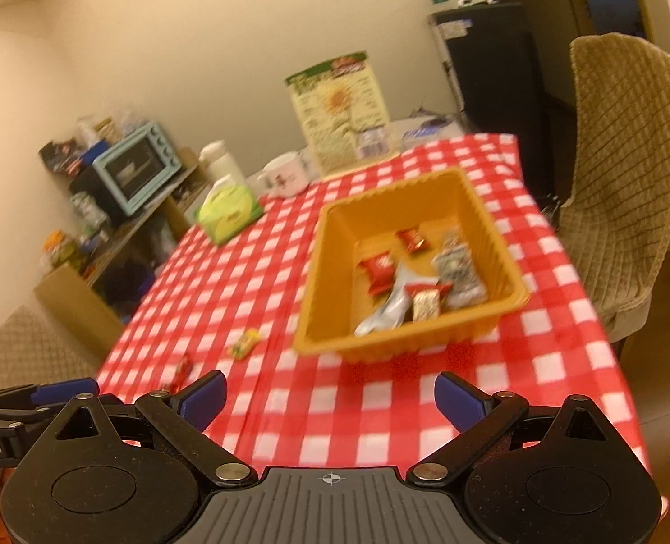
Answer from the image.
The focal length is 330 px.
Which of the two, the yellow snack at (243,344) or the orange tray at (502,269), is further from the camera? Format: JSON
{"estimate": "yellow snack"}

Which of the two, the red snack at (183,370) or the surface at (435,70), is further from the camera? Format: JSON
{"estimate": "surface at (435,70)"}

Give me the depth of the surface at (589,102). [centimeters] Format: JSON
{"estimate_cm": 59.7}

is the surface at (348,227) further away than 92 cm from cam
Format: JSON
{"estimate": false}

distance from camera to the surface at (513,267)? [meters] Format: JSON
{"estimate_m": 0.272}

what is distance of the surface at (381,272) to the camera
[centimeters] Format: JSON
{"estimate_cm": 40.8}

